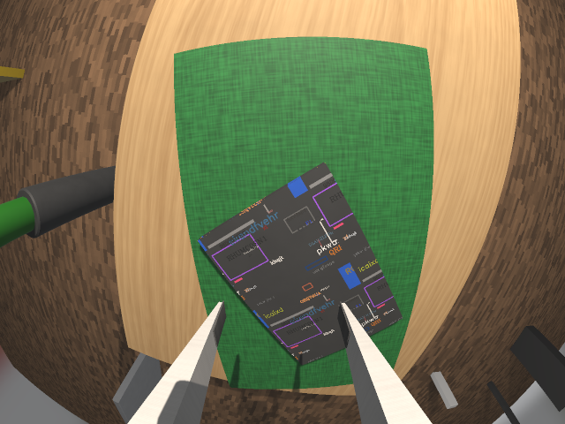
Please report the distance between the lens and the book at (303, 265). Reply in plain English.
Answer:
Approximately 27.0 cm.
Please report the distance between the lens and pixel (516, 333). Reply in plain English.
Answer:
Approximately 125.1 cm.
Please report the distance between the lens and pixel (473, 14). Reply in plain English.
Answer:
Approximately 18.6 cm.
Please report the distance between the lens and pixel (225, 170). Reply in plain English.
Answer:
Approximately 25.5 cm.
